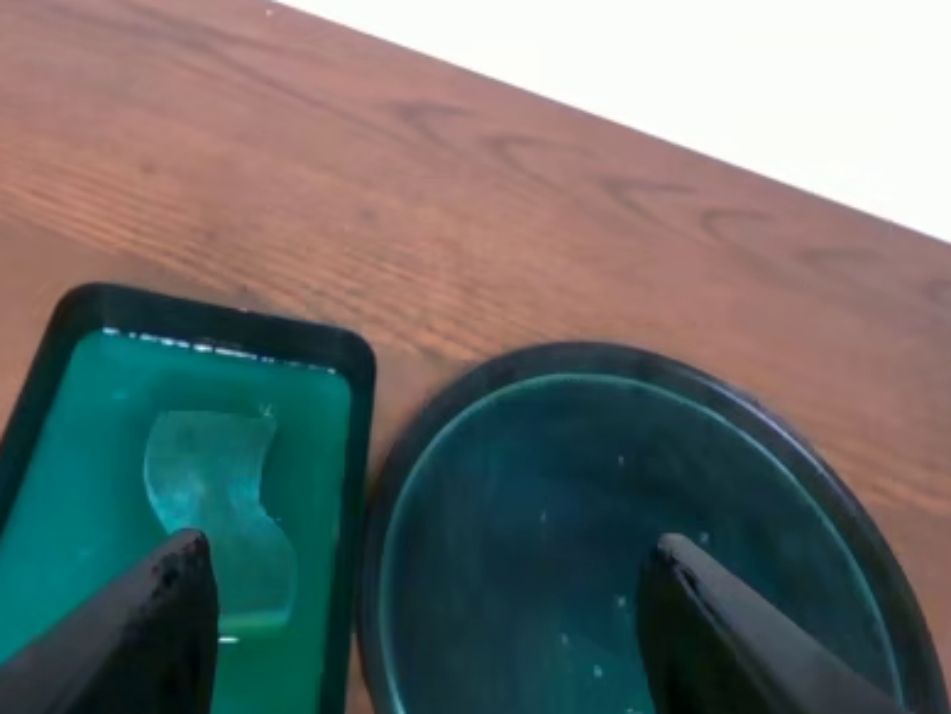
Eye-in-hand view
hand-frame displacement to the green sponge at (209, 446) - 12.6 cm left, 20.8 cm down, 29.9 cm forward
